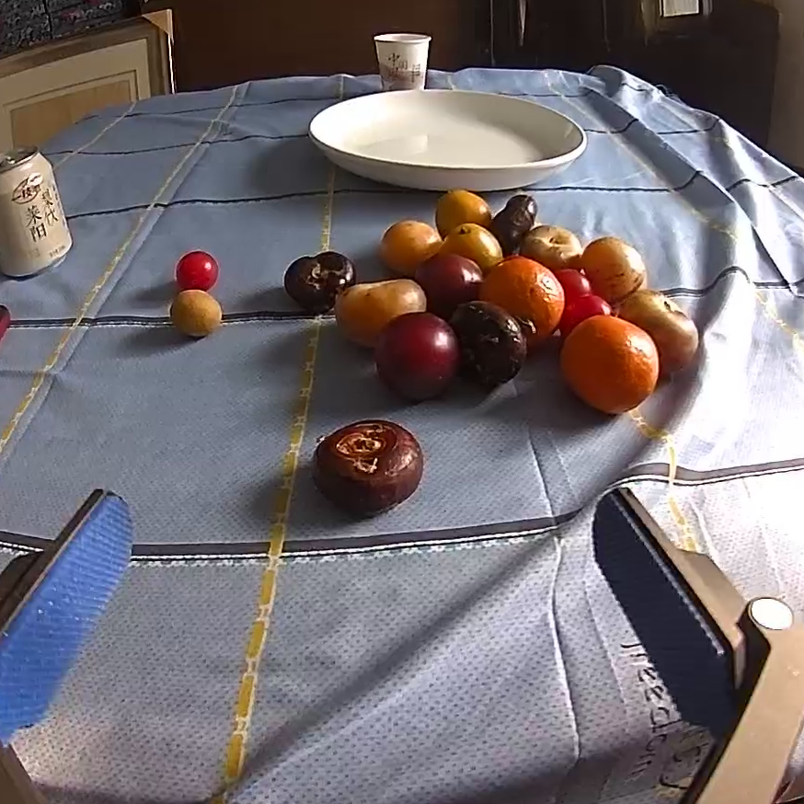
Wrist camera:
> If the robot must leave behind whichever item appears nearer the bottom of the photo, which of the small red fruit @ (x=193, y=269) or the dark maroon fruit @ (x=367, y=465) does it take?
the small red fruit
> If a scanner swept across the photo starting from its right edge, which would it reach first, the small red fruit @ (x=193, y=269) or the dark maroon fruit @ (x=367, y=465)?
the dark maroon fruit
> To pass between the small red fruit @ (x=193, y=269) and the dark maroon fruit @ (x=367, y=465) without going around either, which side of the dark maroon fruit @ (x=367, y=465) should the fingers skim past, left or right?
left
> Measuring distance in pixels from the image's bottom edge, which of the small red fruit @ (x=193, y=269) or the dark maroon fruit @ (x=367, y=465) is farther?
the small red fruit
